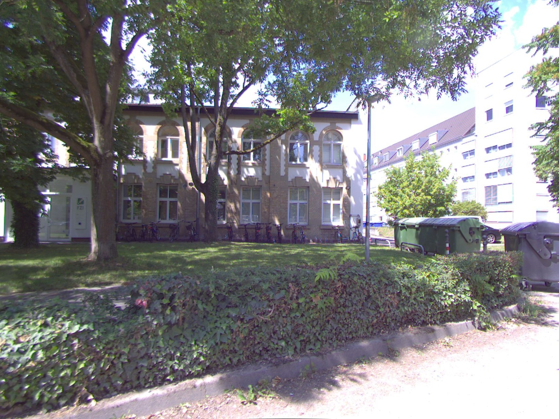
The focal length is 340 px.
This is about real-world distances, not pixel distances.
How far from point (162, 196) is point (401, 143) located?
55.0 m

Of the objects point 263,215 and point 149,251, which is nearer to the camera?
point 149,251

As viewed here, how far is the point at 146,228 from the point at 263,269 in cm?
1256

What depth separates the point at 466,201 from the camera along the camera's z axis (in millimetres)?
39318

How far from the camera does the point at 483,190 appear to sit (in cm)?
4267

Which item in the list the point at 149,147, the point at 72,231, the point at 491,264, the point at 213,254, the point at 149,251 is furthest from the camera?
the point at 149,147

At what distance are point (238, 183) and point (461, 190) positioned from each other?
124 ft

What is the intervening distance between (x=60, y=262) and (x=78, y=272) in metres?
0.95

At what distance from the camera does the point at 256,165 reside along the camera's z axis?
831 inches

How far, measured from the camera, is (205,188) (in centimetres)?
1521

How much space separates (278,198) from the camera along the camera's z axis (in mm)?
21030

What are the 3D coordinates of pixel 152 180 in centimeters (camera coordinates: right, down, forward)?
(-752, -168, 2072)

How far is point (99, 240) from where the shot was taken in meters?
8.03

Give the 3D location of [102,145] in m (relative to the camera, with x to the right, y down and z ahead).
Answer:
(-4.05, -1.40, 8.01)

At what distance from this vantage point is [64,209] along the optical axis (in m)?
20.6

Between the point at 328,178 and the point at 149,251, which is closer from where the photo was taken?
the point at 149,251

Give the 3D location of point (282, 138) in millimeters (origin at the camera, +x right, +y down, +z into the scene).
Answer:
(205, -4211, 21187)

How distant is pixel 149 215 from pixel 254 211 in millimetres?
6231

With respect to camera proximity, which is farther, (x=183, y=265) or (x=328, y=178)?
(x=328, y=178)

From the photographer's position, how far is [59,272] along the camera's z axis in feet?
22.9

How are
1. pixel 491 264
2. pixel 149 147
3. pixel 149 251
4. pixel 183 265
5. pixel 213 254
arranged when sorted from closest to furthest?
pixel 491 264
pixel 183 265
pixel 213 254
pixel 149 251
pixel 149 147

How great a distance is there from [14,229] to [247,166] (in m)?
11.7

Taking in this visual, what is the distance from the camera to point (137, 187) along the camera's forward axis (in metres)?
25.5
